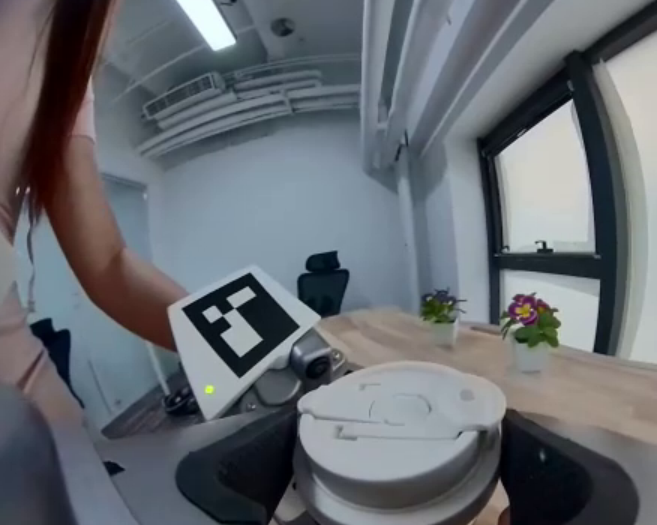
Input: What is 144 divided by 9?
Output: 144 divided by 9 is 16.
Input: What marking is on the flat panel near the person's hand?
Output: It has a black square with a blocky white pattern inside, like a printed tag marker.
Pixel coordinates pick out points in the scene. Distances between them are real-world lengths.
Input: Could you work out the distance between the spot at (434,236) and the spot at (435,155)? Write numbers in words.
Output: two feet
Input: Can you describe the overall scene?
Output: This is a wide-angle view of a room with pale walls, exposed pipes near the ceiling and a window on one side. A round lidded object is held between dark gripper fingers in the foreground, with a wooden table and two small potted plants beyond it. A person stands at the left, with an arm reaching toward a panel.
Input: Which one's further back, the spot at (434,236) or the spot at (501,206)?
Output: the spot at (434,236)
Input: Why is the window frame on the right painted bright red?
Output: The window frame on the right is not red; it is dark, close to black.
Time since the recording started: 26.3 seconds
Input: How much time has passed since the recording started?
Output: 26.3 seconds have passed since the recording started.
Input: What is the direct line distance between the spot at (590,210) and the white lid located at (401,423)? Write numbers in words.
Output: four feet
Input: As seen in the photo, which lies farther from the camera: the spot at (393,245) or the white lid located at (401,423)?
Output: the spot at (393,245)
